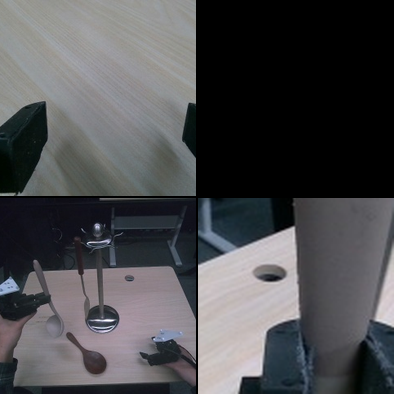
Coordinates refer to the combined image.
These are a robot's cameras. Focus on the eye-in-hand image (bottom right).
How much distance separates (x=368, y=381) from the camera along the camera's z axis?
91 millimetres

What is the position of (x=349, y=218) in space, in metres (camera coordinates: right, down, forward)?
(0.009, -0.013, 0.069)

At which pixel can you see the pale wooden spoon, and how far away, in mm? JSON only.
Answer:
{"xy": [347, 244], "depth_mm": 72}

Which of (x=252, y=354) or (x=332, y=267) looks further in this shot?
(x=252, y=354)

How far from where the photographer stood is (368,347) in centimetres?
9.1

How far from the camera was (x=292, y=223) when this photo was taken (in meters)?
1.868

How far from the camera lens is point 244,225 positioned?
7.514 ft

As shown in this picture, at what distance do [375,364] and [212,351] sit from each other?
1.329 feet

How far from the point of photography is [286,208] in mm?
1837

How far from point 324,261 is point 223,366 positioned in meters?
0.394

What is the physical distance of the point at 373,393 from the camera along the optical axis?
3.39 inches

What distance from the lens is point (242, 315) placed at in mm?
532

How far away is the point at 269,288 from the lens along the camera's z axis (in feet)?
1.922

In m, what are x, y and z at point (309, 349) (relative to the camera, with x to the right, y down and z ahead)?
(0.003, 0.012, 0.093)

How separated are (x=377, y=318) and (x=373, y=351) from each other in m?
0.468
